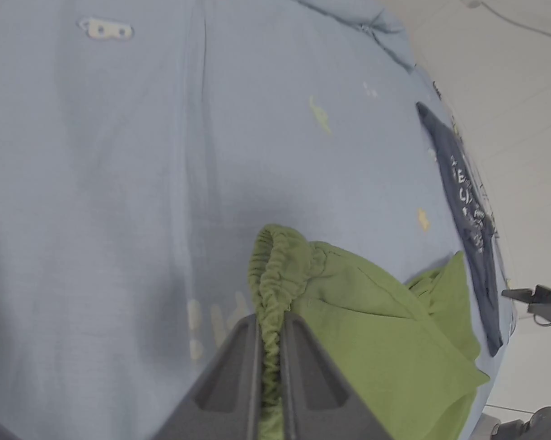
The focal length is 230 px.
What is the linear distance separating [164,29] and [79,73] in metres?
0.098

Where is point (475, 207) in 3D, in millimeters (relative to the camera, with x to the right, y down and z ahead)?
(552, -24, 526)

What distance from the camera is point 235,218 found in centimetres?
15.9

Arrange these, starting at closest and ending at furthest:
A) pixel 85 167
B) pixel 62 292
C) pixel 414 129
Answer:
pixel 62 292
pixel 85 167
pixel 414 129

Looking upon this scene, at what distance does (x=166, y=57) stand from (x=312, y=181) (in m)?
0.172

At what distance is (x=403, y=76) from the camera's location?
1.878ft

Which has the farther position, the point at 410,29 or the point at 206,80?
the point at 410,29

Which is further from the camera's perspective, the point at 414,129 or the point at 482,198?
the point at 482,198

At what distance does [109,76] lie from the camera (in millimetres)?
130

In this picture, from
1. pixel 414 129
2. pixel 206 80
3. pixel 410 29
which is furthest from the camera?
pixel 410 29

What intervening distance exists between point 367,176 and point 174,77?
9.05 inches

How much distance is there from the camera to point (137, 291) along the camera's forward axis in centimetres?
11.4

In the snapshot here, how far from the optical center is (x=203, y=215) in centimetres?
14.7

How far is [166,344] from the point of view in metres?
0.114

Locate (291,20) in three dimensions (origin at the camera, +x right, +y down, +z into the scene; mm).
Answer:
(29, -329, 306)

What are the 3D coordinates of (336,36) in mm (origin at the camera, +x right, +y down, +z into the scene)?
(130, -375, 388)

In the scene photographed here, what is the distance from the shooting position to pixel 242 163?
0.174m

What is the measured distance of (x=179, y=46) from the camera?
6.73 inches

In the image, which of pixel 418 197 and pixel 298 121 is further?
pixel 418 197

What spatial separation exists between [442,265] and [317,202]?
0.273 m

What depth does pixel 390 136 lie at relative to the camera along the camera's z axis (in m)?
0.350

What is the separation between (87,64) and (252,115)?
0.144m

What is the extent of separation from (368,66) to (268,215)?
1.492 feet
